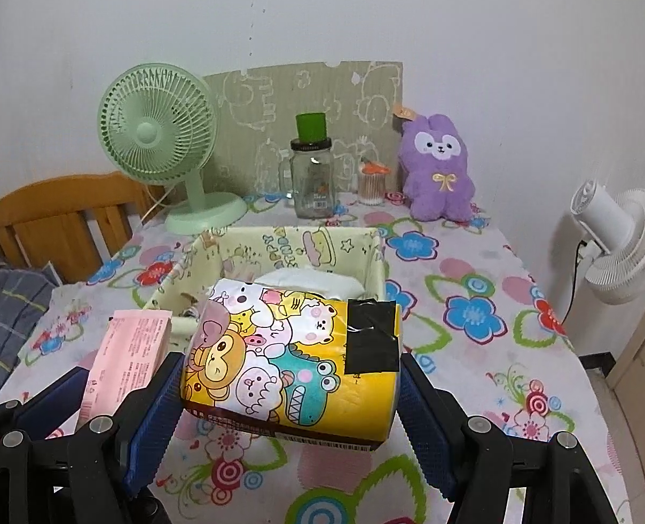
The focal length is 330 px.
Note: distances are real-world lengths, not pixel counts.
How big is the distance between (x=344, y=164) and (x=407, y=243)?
26.1 centimetres

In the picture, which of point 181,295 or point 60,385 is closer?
point 60,385

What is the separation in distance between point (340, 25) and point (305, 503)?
710mm

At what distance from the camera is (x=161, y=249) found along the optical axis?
20.75 inches

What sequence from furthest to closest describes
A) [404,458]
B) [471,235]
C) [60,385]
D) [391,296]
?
[471,235], [391,296], [404,458], [60,385]

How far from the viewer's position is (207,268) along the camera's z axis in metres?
0.342

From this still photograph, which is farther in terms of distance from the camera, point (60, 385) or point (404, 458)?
point (404, 458)

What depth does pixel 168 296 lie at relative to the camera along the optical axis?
10.64 inches

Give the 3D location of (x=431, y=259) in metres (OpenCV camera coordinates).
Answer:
(0.157, -0.004, 0.456)

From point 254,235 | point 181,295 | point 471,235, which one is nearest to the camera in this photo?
point 181,295

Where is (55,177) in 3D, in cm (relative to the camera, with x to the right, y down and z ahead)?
(-74.4, -25.0, 67.9)

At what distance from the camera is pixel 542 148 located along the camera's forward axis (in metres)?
0.603

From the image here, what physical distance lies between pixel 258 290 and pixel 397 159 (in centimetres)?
61.0

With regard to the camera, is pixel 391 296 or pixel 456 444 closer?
pixel 456 444

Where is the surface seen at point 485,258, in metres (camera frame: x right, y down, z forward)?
(0.246, -0.007, 0.454)

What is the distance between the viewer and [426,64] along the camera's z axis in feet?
1.788

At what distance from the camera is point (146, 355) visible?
13.0 cm

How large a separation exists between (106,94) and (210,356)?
51.4 cm

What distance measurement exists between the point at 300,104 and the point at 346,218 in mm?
255

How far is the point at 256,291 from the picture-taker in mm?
120

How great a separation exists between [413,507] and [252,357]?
19.1 cm

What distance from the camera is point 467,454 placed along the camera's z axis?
0.065m

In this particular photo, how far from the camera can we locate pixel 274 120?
0.628 metres
